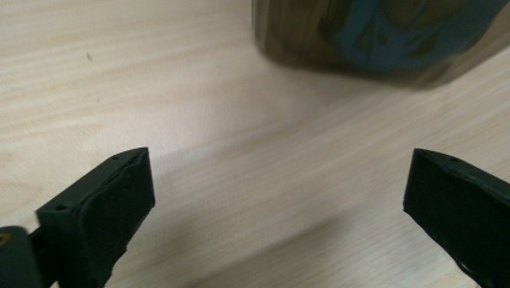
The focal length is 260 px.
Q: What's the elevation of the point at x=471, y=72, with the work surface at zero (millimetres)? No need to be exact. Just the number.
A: 0
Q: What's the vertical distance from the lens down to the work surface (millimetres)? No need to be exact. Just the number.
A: 118
